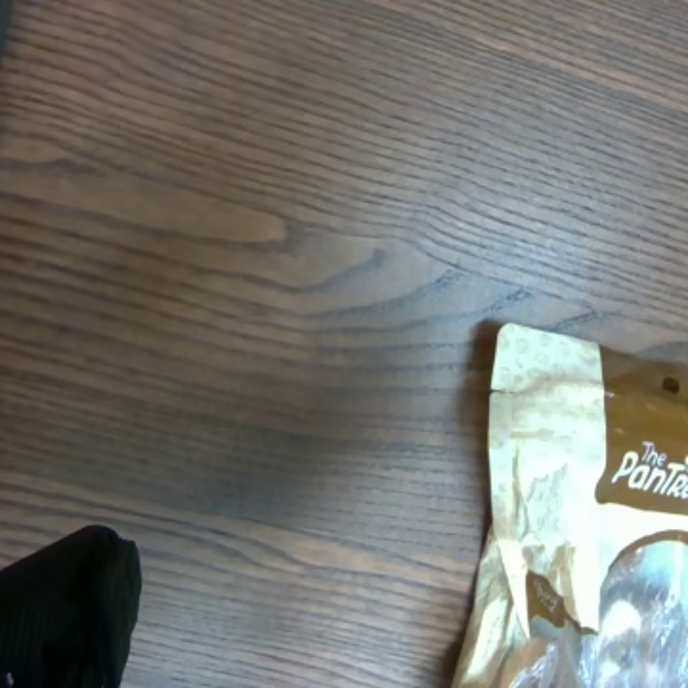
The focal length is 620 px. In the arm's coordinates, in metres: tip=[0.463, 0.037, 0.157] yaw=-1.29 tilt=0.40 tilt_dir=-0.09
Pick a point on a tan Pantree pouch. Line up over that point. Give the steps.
Tan Pantree pouch: pixel (645, 448)
Where the gripper would land: (365, 393)
Gap right in the picture ≈ 0.103 m
Gap up in the picture ≈ -0.016 m
Picture right, in the arm's axes = (cos(yaw), sin(yaw)) = (cos(-1.29), sin(-1.29)) = (0.277, -0.961)
Picture up, in the arm's axes = (-sin(yaw), cos(yaw)) = (0.961, 0.277)
Move = gap right × picture right + gap up × picture up = 0.103 × (0.277, -0.961) + (-0.016) × (0.961, 0.277) = (0.013, -0.103) m
Target = tip + move = (0.463, 0.037) + (0.013, -0.103) = (0.476, -0.066) m
Length of the move = √(0.013² + (-0.103)²) = 0.104 m
Already lined up (within 0.02 m)? 0.104 ≥ 0.02, so no
